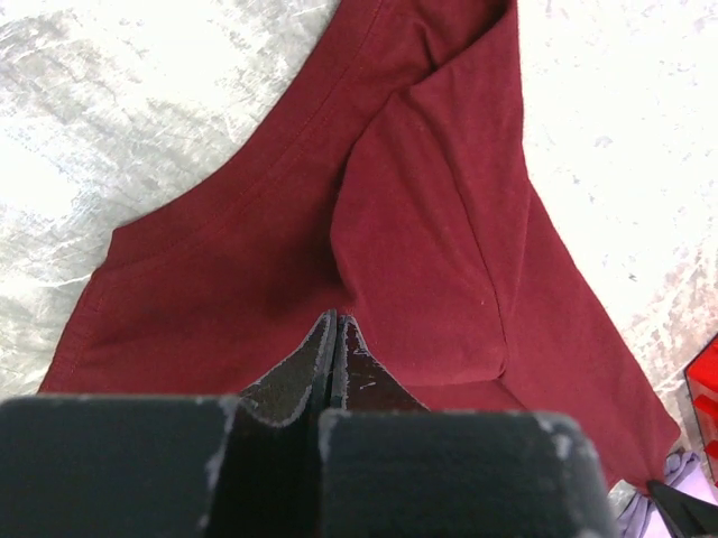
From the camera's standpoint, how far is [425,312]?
0.281 m

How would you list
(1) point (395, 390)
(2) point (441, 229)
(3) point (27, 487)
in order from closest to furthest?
(3) point (27, 487) < (1) point (395, 390) < (2) point (441, 229)

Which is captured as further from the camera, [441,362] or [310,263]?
[441,362]

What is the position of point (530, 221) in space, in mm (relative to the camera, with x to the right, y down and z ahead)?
(124, -36, 313)

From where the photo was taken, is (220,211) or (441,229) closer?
(220,211)

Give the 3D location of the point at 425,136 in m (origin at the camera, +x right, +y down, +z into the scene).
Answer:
(0.039, -0.078, 0.253)

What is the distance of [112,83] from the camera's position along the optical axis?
0.607 feet

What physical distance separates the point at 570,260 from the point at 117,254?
31.3 centimetres

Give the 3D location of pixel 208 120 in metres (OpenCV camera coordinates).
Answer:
(-0.070, -0.071, 0.206)

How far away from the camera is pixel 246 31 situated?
200mm

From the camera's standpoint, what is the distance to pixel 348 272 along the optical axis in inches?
9.94

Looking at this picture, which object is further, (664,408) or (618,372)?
(664,408)

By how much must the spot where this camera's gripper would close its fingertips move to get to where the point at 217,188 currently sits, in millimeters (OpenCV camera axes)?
(-64, -59, 68)

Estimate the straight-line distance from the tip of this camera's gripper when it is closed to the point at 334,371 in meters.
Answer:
0.055

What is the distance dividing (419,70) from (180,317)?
187 millimetres

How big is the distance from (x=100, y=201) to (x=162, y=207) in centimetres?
2.6

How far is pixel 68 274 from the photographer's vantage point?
0.670ft

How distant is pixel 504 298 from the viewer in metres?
0.306

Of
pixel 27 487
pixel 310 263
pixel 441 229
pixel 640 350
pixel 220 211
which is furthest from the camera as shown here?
pixel 640 350

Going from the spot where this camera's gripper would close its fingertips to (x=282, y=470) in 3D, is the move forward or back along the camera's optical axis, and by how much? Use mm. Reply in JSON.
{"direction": "back", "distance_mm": 98}

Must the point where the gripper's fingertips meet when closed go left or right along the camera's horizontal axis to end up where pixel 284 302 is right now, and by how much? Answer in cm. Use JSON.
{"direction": "left", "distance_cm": 3.6}

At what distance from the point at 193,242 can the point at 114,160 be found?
1.99 inches

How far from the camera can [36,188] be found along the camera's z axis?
18.7 centimetres

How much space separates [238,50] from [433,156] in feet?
0.395

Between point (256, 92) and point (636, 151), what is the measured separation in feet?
0.995

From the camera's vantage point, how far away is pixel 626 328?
436 millimetres

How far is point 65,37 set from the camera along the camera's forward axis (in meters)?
0.173
